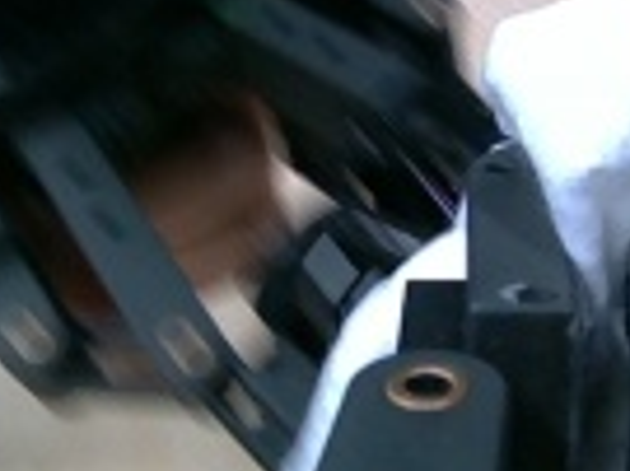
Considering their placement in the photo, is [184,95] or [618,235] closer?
[618,235]

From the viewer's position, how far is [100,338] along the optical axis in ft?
0.511

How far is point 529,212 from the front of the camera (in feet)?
0.298

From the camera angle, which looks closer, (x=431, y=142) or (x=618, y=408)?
(x=618, y=408)

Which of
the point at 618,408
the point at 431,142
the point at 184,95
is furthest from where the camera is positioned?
the point at 184,95

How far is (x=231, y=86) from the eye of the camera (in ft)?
0.634

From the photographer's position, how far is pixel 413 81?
0.164 m

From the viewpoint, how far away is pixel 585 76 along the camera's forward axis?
9.3cm

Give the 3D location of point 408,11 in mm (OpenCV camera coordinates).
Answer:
(16, -38, 171)

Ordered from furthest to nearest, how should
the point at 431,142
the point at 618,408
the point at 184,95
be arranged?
the point at 184,95, the point at 431,142, the point at 618,408

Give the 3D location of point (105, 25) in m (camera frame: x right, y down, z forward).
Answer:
(-0.033, -0.034, 0.166)

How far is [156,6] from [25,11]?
2.0cm

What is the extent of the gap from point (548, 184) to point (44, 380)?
0.289ft

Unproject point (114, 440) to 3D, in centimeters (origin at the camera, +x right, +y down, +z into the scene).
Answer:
(-6.1, 6.3, 33.7)

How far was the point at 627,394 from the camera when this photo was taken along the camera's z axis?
0.278ft

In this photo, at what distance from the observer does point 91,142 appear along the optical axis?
164 millimetres

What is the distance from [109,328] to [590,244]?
0.289 feet

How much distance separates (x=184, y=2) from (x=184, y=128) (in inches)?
1.26

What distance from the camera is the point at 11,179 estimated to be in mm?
173

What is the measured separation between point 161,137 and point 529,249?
0.401ft

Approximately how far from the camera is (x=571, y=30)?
0.320ft

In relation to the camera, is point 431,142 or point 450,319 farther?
point 431,142
